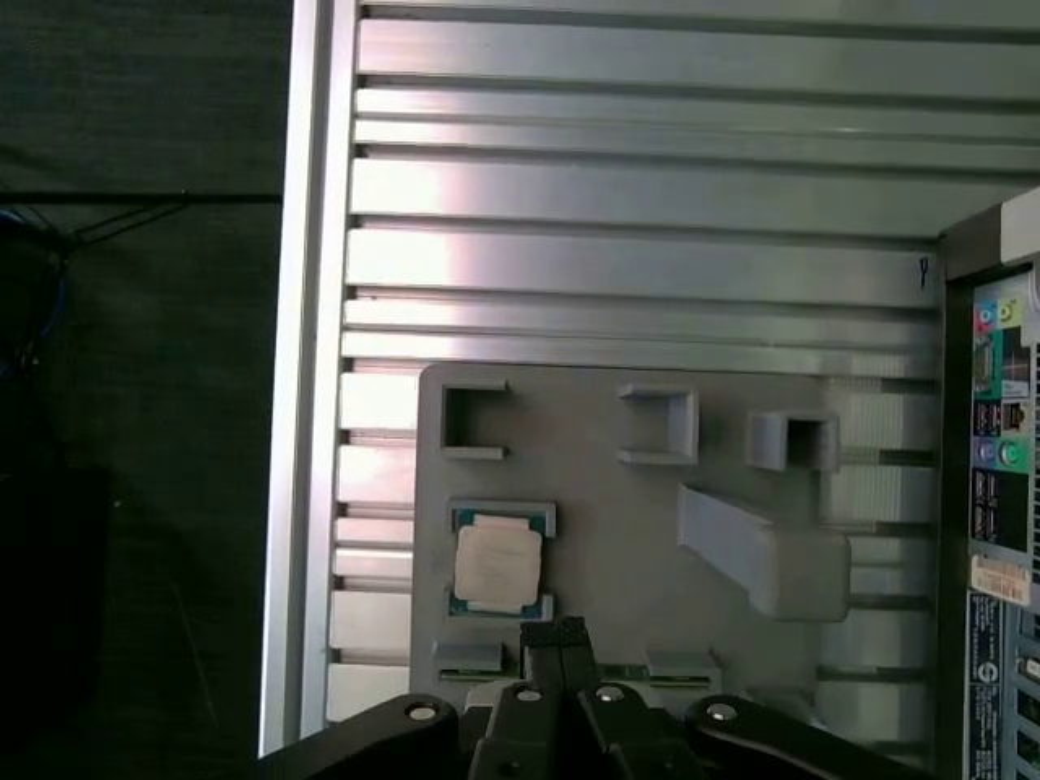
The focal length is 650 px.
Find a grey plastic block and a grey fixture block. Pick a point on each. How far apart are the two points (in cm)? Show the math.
Grey plastic block: at (800, 439), depth ≈ 33.3 cm
Grey fixture block: at (680, 397), depth ≈ 32.2 cm
Gap across the image ≈ 6.9 cm
Depth gap = 33.3 − 32.2 = 1.1 cm
Distance = √(gap across the image² + depth gap²) = √(6.9² + 1.1²) = 7.0 cm
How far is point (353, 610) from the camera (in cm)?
35.2
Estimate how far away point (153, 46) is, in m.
1.235
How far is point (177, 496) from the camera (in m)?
1.189
